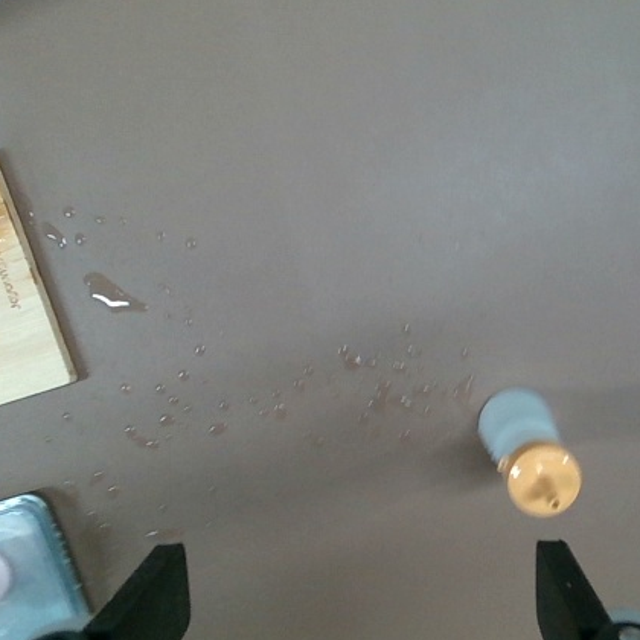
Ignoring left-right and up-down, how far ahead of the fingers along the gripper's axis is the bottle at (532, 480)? 25.1 centimetres.
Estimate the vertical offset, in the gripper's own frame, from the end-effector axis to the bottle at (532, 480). Down: 7.5 centimetres.
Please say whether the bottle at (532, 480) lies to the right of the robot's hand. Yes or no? Yes.
